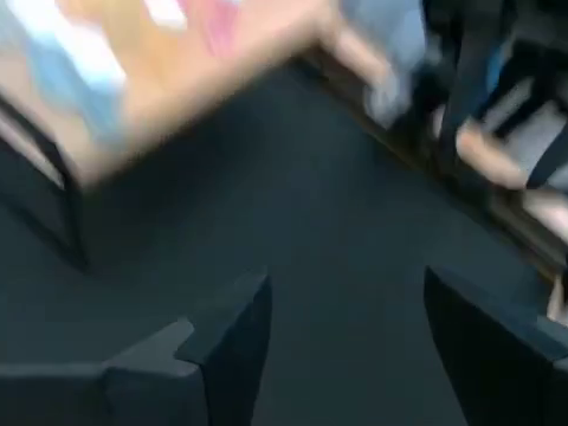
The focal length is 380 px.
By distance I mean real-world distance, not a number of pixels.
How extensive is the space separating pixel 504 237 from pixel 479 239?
5.5cm

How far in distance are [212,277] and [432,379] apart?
0.277 meters

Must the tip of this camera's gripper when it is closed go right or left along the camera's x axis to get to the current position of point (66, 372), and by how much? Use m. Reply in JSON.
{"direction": "left", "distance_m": 0.039}

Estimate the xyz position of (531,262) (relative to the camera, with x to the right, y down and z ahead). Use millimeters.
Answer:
(390, 77, 570)

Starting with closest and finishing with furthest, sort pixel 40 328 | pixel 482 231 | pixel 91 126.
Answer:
pixel 91 126
pixel 40 328
pixel 482 231

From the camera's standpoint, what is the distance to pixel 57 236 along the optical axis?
39.1 cm

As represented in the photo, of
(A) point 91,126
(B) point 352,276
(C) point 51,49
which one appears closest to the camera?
(C) point 51,49

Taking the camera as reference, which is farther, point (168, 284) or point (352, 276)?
point (352, 276)

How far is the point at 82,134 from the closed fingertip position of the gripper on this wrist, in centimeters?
25.4

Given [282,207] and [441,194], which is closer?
[282,207]

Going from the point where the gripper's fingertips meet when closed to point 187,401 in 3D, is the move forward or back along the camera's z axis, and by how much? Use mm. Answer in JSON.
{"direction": "back", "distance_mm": 54}

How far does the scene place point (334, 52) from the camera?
2.143 feet

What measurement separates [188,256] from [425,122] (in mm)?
415

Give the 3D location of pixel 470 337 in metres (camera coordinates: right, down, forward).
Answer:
(0.039, 0.026, 0.076)

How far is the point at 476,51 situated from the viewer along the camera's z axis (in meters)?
0.215

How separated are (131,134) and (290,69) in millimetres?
385

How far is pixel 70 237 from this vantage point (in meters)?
0.393

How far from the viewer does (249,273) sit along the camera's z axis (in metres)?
0.428

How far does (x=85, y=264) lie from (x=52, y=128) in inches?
6.06

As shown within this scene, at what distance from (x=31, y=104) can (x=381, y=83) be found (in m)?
0.522

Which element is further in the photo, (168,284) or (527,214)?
(527,214)

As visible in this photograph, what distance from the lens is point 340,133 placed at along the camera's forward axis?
581 millimetres

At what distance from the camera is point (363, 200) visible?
529 mm

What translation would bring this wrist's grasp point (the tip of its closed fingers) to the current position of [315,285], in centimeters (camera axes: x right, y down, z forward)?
(1.9, 6.5, 33.6)

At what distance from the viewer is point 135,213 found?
0.425 meters

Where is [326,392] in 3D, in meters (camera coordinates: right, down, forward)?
(0.043, 0.183, 0.387)

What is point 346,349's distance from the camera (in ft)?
1.365
